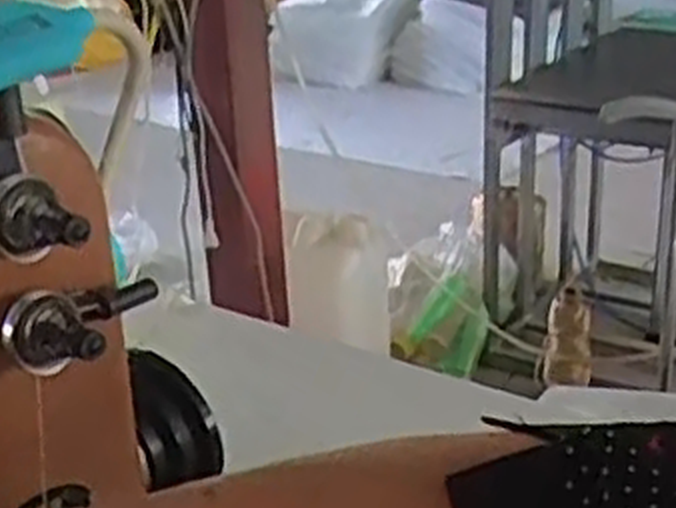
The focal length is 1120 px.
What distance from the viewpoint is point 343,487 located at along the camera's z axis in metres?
0.35

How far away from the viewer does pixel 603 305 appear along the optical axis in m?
2.45

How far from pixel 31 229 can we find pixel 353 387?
0.38 meters

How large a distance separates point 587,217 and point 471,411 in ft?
6.28

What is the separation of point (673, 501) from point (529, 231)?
2249 mm

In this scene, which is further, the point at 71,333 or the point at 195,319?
the point at 195,319

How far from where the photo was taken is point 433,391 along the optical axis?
760mm

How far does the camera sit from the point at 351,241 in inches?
80.02

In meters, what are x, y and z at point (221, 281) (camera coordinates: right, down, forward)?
(-0.199, 0.047, 1.930)

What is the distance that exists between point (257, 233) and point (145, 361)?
120.8 centimetres

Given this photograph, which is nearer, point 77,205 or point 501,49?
point 77,205

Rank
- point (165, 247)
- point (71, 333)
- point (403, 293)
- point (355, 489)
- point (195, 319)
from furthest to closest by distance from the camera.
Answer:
1. point (165, 247)
2. point (403, 293)
3. point (195, 319)
4. point (71, 333)
5. point (355, 489)

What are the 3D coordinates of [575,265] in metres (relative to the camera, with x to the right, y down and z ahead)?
(0.556, 0.026, 2.599)

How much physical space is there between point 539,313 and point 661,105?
1109mm

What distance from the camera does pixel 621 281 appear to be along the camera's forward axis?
251.4 centimetres

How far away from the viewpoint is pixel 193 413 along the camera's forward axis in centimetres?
58.5

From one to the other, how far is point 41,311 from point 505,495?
0.667 ft

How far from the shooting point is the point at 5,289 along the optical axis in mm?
442

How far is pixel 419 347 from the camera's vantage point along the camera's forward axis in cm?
217.8

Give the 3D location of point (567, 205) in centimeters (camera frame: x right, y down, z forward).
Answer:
(53.0, -11.4, 257.0)

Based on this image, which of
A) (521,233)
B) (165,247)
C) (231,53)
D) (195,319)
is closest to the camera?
(195,319)

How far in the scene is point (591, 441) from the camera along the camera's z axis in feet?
1.11

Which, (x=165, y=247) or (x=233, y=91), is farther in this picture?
(x=165, y=247)
